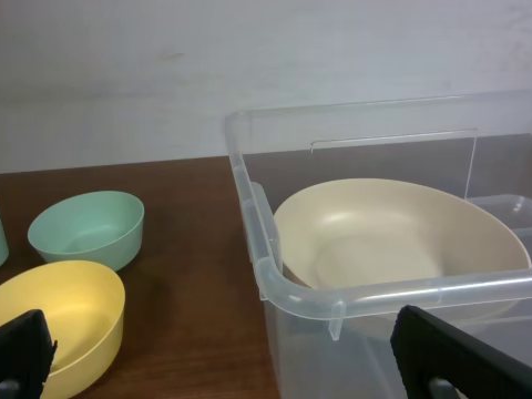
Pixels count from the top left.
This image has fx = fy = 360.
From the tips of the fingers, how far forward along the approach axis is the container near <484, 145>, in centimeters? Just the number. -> 32.6
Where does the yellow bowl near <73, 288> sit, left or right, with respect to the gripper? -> left
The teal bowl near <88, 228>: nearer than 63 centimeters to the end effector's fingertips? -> Yes.
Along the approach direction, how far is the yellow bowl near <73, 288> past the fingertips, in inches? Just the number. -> 7.0
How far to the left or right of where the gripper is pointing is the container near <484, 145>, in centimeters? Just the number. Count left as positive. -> -29.7
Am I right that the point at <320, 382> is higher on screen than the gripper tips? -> No.
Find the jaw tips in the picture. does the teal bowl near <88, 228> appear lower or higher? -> Higher.
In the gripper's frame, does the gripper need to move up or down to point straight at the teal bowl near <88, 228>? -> down
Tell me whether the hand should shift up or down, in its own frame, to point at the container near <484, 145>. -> down
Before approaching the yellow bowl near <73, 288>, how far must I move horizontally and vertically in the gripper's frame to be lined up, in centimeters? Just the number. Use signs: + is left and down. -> (13.4, 13.7)
